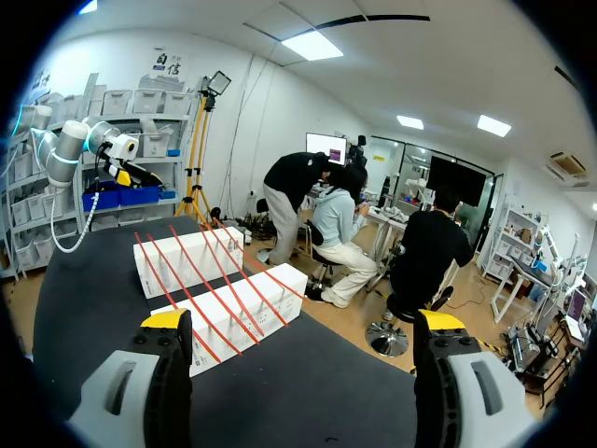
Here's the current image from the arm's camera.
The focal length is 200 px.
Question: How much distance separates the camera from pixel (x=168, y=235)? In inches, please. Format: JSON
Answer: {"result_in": 23.4}

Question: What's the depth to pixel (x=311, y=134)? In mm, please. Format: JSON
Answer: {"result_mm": 2448}

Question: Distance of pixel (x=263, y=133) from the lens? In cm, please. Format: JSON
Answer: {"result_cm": 277.7}

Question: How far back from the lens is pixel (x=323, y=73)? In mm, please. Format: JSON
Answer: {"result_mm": 2518}

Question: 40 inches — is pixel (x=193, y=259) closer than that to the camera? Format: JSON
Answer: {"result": true}

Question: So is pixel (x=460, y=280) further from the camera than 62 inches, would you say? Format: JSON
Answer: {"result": true}

